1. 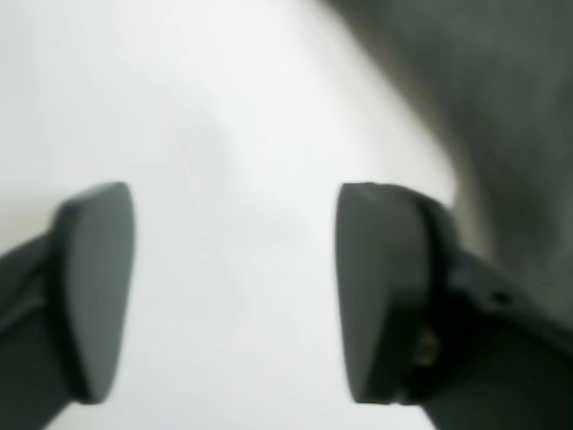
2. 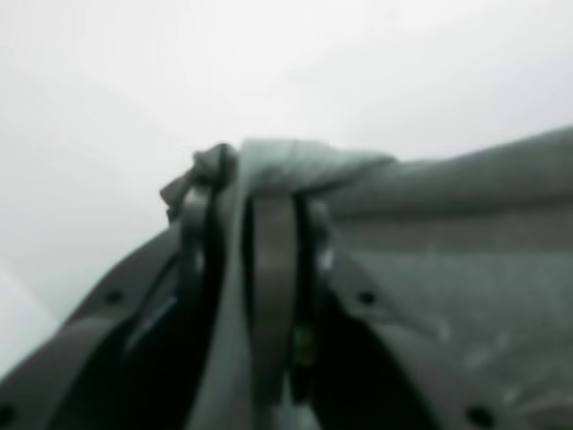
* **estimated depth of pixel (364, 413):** 8.3 centimeters
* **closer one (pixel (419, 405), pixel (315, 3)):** pixel (419, 405)
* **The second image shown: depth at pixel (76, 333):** 7.5 centimeters
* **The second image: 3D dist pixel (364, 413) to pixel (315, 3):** 51.2 centimeters
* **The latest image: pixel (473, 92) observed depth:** 62.1 centimeters
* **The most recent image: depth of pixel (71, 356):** 7.0 centimeters
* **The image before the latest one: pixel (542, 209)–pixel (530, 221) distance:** 0.6 centimeters
